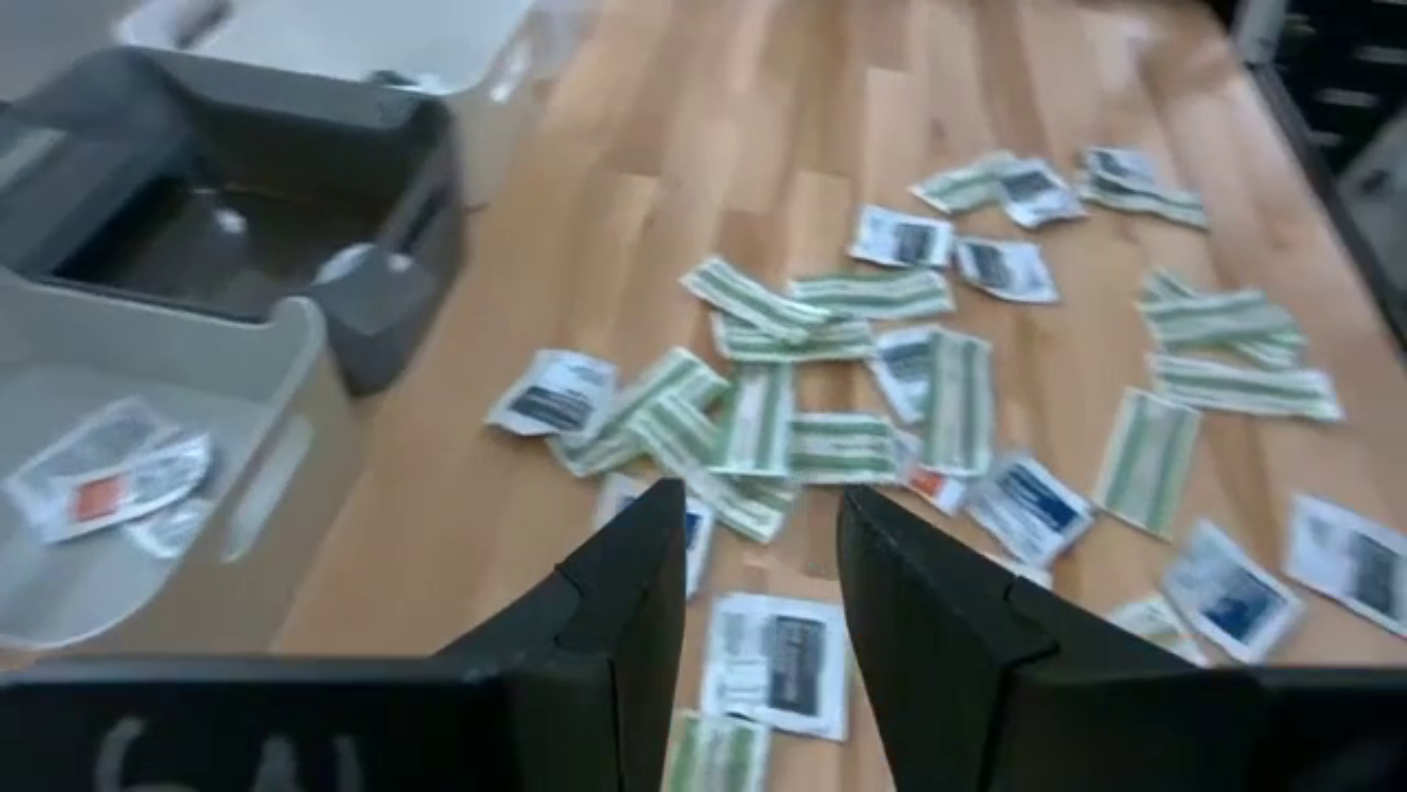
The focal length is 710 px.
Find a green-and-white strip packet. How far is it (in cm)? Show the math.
Position in the image: (1214, 386)
Edges: (1155, 379), (1334, 397)
Apparent span = sqrt((1334 - 1155)**2 + (397 - 379)**2) = 180 px
Real span ~ 9.5 cm
Distance = focal length * real span / apparent span = 710 * 9.5 / 180 = 37.5 cm
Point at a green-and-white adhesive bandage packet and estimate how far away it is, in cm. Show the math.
Position in the image: (959, 410)
Edges: (927, 400), (992, 407)
Apparent span = sqrt((992 - 927)**2 + (407 - 400)**2) = 65 px
Real span ~ 3.4 cm
Distance = focal length * real span / apparent span = 710 * 3.4 / 65 = 37.1 cm
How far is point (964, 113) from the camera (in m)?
0.520
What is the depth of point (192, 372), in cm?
32.6
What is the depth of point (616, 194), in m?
0.441
